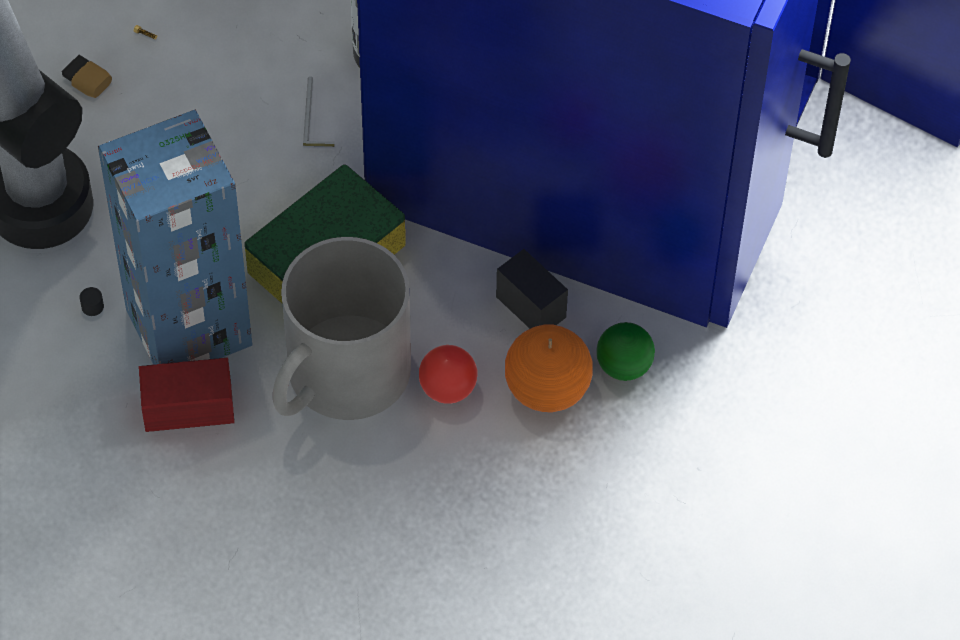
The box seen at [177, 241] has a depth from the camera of 1.99 meters.
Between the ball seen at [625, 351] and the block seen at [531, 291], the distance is 0.09 meters.
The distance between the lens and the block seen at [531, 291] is 2.13 meters.
